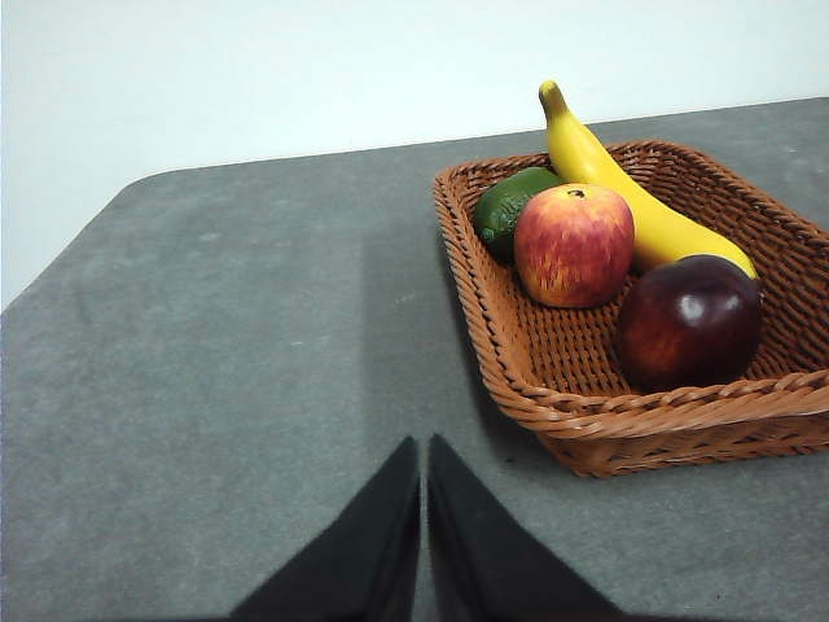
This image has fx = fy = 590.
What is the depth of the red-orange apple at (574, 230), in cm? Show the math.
Actual span ≈ 7.1 cm
Opposite edges: (574, 184), (574, 306)
Span in pixels = 306 - 184 = 122 px
Depth = focal length × actual span / span in pixels = 590 × 7.1 / 122 = 34.3 cm
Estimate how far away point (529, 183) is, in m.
0.40
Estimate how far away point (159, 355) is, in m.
0.37
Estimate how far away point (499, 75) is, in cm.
68.1
